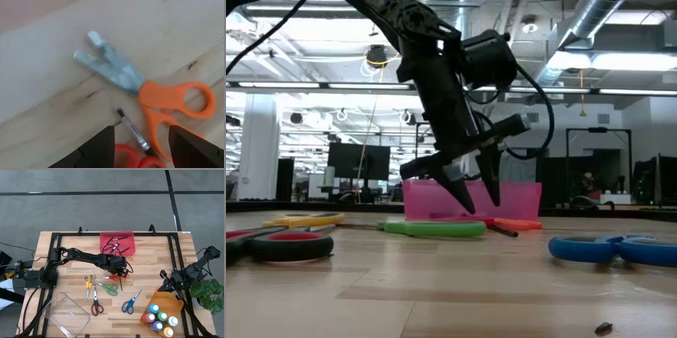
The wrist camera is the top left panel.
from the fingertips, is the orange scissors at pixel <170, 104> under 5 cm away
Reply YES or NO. YES
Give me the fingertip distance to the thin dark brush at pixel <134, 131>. 2 cm
